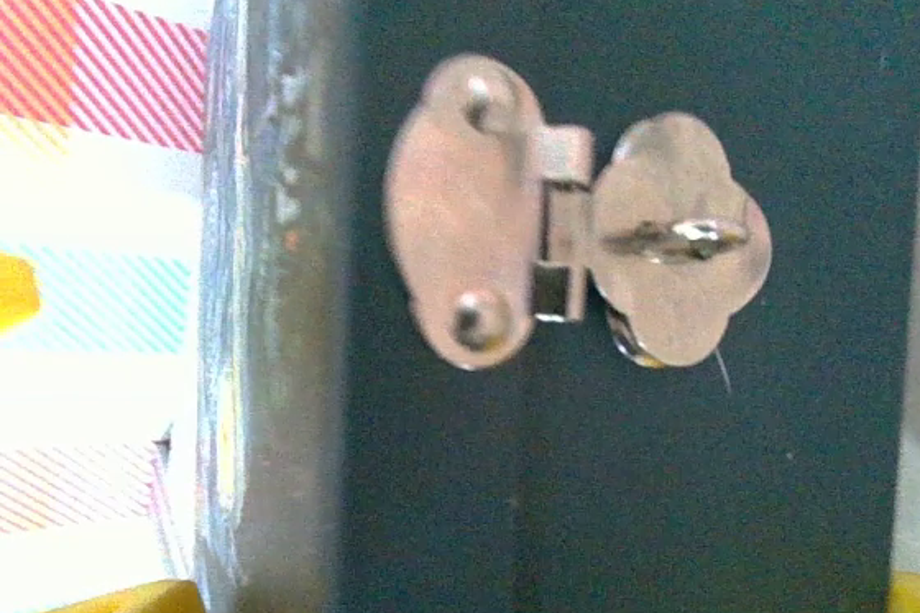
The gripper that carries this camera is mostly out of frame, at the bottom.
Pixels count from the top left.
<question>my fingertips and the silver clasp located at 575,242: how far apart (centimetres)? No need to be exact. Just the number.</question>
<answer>6</answer>
